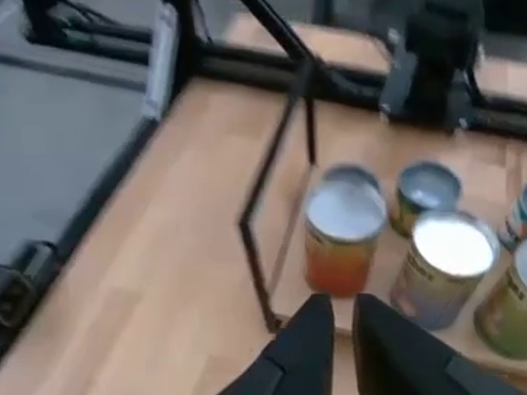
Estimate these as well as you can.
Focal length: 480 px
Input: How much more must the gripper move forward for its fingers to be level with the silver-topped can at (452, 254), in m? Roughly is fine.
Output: 0.24 m
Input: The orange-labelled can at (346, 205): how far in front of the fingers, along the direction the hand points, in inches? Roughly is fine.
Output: 11 in
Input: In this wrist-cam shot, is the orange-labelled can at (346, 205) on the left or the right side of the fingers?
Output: Right
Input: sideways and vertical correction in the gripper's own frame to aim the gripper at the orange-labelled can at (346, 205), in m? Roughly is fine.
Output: Right: 0.03 m; down: 0.05 m
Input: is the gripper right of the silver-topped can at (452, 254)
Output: No
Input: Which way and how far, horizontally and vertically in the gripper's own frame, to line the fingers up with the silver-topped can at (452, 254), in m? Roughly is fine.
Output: Right: 0.11 m; down: 0.08 m
